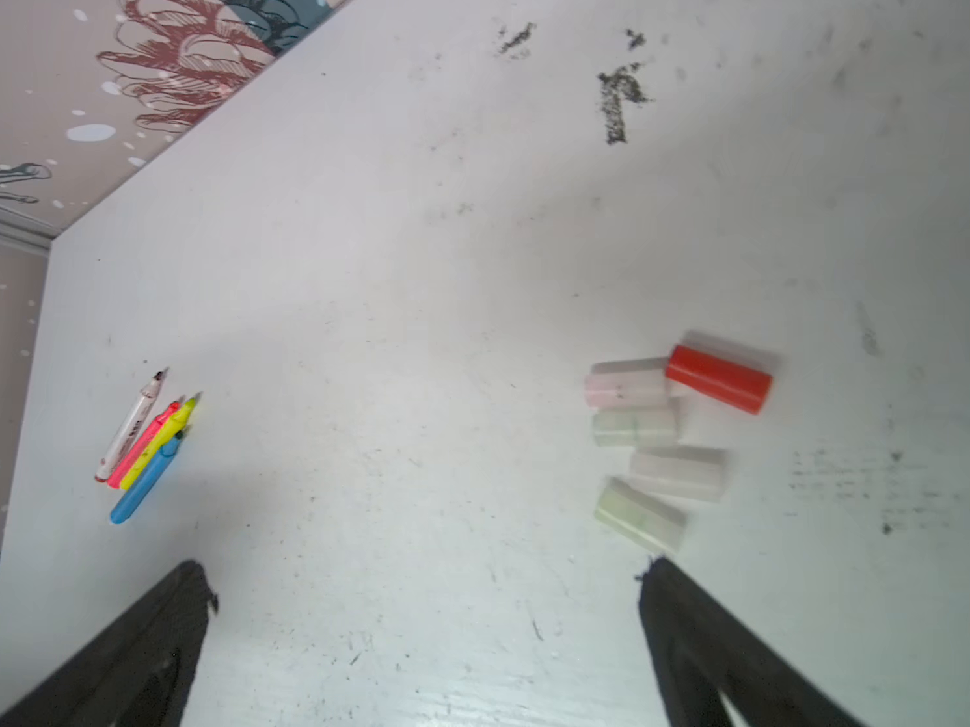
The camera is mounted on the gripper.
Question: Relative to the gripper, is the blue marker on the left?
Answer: yep

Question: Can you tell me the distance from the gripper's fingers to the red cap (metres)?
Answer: 0.162 m

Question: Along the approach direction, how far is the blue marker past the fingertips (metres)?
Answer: 0.248 m

